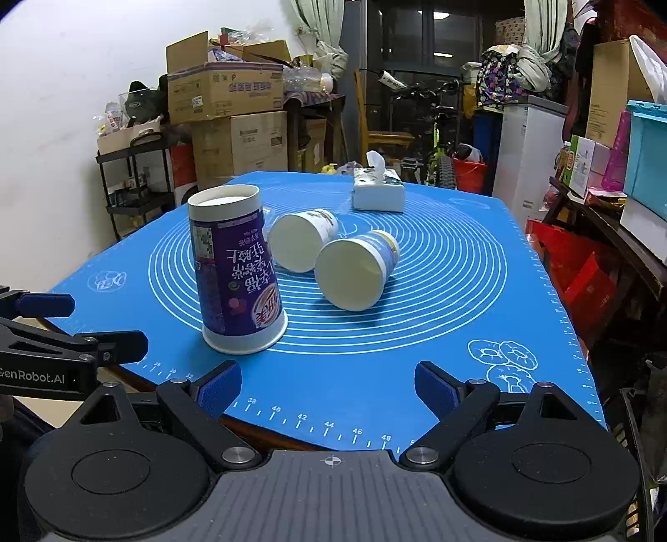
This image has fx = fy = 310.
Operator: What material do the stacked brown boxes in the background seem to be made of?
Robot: Cardboard
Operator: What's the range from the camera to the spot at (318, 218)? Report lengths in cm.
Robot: I'd estimate 36.3 cm.
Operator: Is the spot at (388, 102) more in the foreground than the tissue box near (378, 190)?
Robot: no
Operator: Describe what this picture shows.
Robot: A robot gripper faces a table with a blue mat holding an upright purple-labelled container, two cups on their sides and a tissue box, in a cluttered room with boxes and a bicycle.
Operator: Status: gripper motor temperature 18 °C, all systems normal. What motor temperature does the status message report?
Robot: The gripper motor temperature is 18 °C.
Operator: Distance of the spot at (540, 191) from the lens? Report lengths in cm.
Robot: 125.9 cm or so.
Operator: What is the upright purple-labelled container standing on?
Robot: A blue mat
